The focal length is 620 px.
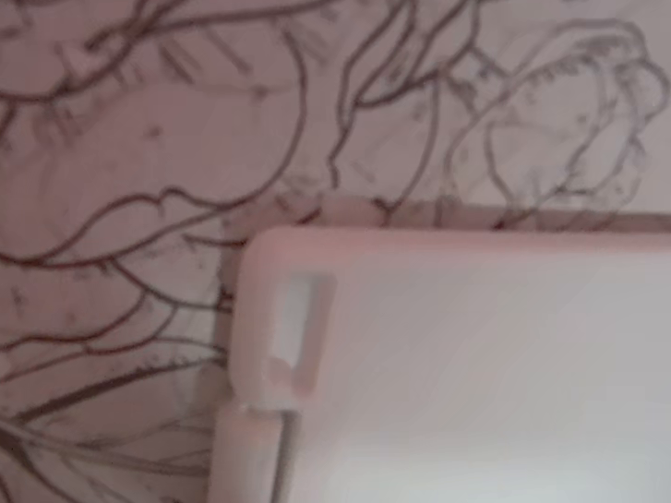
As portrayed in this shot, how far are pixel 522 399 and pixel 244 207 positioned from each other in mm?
53

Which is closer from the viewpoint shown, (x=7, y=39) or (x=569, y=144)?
(x=7, y=39)

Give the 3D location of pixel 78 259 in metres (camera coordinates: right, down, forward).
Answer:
(-0.025, 0.001, 0.057)

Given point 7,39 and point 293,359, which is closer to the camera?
point 7,39

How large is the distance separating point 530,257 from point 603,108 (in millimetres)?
18

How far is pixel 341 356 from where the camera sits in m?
0.076

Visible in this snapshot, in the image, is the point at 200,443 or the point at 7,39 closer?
the point at 7,39

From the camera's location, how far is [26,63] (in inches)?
1.93

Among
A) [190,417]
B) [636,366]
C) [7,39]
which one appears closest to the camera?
[7,39]

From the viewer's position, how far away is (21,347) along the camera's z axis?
5.8cm

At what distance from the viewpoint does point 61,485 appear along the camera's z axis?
0.066m

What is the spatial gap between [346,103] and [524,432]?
0.189 ft

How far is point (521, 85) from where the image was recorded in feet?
0.233

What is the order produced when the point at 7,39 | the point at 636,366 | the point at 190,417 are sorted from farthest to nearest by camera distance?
1. the point at 636,366
2. the point at 190,417
3. the point at 7,39

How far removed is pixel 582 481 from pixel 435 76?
2.82 inches

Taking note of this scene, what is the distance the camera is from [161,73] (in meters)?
0.054

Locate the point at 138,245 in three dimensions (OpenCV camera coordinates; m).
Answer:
(-0.020, 0.000, 0.059)

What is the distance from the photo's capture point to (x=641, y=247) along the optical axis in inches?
3.55

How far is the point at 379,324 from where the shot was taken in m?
0.077

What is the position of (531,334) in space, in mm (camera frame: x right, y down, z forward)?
(25, 11, 89)

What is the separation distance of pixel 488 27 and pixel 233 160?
0.093ft

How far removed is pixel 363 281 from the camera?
0.239ft
